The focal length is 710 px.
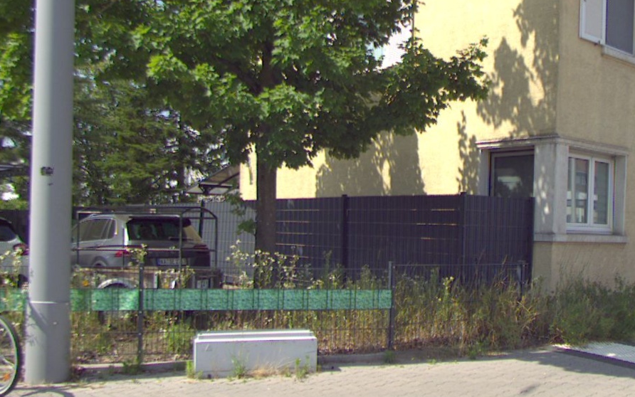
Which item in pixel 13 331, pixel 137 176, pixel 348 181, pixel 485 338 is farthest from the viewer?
pixel 137 176

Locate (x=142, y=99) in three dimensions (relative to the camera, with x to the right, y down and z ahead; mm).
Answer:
(-2298, -1253, 9666)

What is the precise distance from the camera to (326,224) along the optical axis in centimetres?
1198

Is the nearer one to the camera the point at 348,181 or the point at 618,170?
the point at 618,170

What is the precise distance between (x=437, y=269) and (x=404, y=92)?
2.21 m

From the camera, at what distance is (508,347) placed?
25.7 feet

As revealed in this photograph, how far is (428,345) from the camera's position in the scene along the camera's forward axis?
7.41 m

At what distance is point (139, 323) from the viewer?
786 centimetres

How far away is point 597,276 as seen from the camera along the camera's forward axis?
1092cm

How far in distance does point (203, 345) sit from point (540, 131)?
642 cm

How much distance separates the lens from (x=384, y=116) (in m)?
8.34

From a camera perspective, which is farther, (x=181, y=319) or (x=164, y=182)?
(x=164, y=182)

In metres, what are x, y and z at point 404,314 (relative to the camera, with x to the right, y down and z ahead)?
(0.99, 1.27, 7.95)

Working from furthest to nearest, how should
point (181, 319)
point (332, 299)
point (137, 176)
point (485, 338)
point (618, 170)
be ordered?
point (137, 176) > point (618, 170) > point (181, 319) > point (485, 338) > point (332, 299)

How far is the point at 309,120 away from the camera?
846cm

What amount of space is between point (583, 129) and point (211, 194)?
402 inches

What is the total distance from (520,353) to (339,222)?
469 cm

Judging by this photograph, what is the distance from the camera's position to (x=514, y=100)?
10929 millimetres

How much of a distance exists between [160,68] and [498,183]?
6086 mm

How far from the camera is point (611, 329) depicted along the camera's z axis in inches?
347

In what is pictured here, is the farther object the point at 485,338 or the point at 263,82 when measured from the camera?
the point at 263,82

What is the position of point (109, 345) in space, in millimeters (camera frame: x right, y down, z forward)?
(-2043, 1407, 7101)

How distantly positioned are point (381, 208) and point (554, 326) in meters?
3.45
